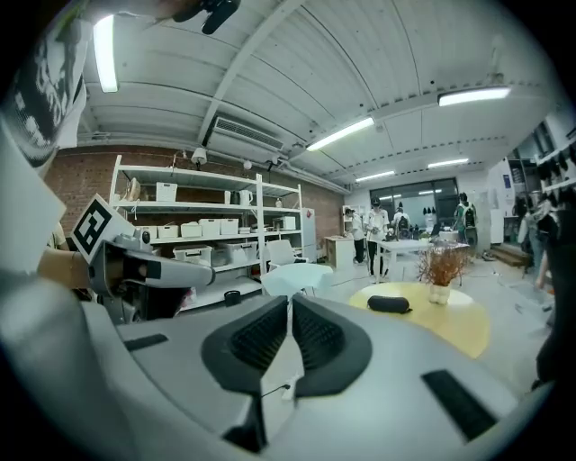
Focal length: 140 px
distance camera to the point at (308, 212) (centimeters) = 302.0
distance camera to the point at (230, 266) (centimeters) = 176.3
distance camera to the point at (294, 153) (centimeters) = 283.1
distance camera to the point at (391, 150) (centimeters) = 265.2
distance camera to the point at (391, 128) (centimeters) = 188.0
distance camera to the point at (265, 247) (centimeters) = 214.4
